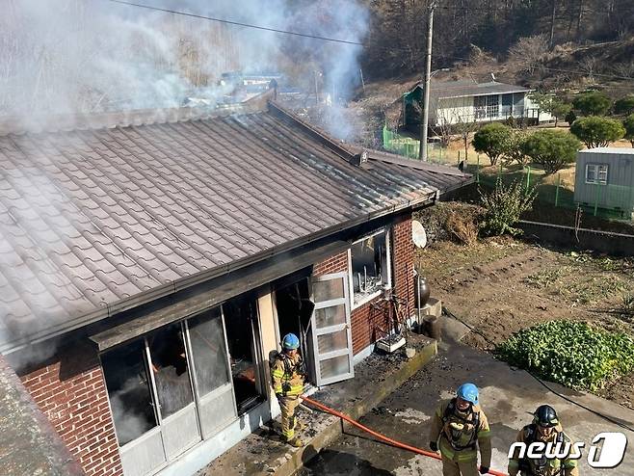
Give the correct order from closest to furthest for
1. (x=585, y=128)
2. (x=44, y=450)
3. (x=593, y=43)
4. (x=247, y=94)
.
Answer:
(x=44, y=450)
(x=247, y=94)
(x=585, y=128)
(x=593, y=43)

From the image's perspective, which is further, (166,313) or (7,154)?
(7,154)

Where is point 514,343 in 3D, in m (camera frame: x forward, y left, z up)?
(9.73, -4.00, -2.14)

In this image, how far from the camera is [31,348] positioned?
15.3 feet

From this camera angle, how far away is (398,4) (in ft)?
94.8

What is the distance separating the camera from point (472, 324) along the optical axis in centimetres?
1111

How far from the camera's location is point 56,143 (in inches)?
282

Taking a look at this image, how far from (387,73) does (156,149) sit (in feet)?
150

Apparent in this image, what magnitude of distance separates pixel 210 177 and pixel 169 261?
7.99ft

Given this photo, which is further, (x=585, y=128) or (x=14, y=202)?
(x=585, y=128)

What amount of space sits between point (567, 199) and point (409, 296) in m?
10.6

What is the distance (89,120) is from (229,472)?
19.0ft

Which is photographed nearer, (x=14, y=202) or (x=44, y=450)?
(x=44, y=450)

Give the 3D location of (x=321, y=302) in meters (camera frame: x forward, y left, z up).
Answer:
(7.91, -0.07, -1.06)

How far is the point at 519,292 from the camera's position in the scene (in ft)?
42.2

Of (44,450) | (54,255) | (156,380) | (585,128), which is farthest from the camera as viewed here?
(585,128)

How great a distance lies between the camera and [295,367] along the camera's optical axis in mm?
6770

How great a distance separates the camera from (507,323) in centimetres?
1106

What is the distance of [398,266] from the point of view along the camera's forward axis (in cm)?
960

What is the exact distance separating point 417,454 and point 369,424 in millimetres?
953

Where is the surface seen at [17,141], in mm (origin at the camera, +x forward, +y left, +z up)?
(6875, 4294, 1390)

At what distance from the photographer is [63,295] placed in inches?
181

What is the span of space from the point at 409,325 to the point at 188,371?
17.6 feet
